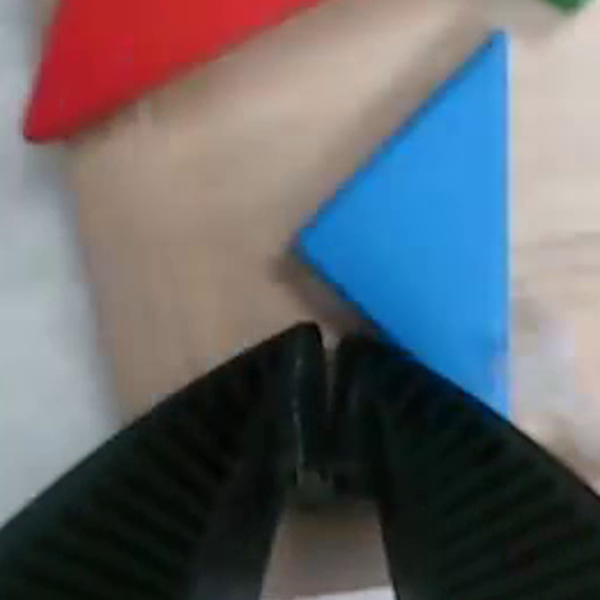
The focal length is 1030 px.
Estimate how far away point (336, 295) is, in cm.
13.2
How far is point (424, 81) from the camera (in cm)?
12.9
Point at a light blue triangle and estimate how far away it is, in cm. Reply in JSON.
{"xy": [408, 242], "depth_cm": 12.3}
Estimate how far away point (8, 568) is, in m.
0.089
